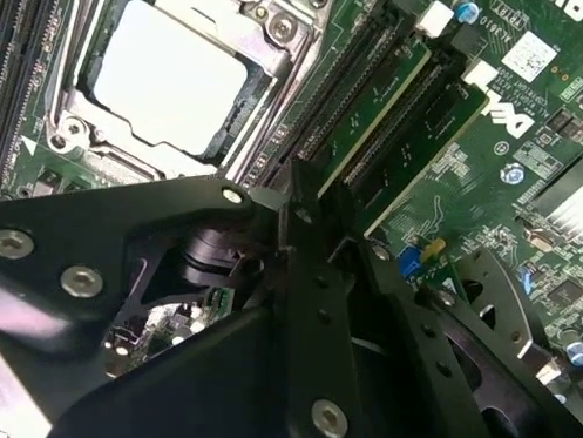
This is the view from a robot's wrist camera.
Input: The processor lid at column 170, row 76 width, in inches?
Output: 1.7 in, roughly.
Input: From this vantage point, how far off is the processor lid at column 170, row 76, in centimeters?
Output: 15.2 cm.
